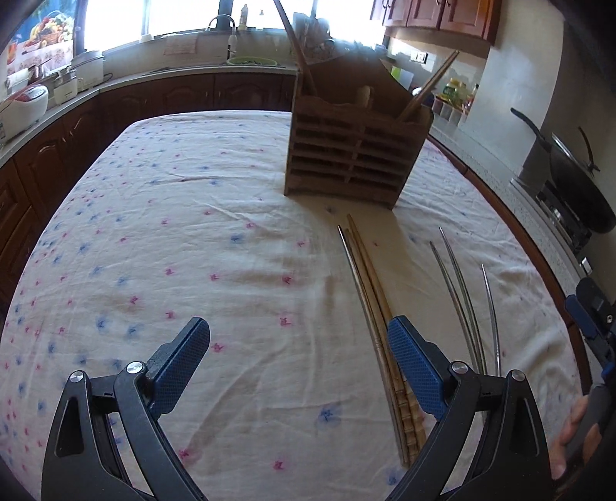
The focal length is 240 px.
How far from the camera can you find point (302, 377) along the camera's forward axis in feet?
0.46

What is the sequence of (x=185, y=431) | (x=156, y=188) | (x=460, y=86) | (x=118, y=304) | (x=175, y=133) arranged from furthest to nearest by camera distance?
(x=460, y=86)
(x=175, y=133)
(x=156, y=188)
(x=118, y=304)
(x=185, y=431)

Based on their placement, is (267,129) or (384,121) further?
(267,129)

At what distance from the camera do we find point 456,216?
31.2cm

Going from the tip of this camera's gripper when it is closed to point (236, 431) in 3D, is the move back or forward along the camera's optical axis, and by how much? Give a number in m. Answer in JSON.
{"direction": "back", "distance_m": 0.021}

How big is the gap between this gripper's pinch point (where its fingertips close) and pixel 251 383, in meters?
0.06

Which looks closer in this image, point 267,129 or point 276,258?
point 276,258

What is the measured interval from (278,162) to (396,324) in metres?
0.28

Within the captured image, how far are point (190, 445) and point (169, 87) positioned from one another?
1399mm

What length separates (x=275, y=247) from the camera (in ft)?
0.70

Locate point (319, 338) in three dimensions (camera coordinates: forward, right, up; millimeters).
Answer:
(161, 16, -61)

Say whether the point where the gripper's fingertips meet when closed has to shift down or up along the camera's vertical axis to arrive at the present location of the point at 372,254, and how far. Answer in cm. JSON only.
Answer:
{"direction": "up", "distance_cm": 3.3}

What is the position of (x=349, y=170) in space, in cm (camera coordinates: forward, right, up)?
(24.8, 5.8, 9.1)

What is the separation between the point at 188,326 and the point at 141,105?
4.660 feet

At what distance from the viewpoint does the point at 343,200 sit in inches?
10.88

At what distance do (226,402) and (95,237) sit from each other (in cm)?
20.8

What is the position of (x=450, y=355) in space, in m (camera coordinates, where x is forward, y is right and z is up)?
(0.160, 0.134, -0.089)

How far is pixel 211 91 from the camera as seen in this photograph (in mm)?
976

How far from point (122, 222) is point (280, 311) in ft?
0.62

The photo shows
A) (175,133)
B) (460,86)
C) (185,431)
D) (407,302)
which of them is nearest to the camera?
(185,431)

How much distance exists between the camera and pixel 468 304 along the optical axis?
201mm

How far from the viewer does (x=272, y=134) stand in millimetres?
386

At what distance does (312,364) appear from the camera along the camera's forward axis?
0.485ft

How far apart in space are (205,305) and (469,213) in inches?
16.66

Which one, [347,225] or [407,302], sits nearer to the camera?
[407,302]

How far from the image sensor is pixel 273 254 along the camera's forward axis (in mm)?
207

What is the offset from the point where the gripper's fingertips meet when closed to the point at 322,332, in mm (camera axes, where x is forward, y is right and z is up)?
(34, 19, -23)
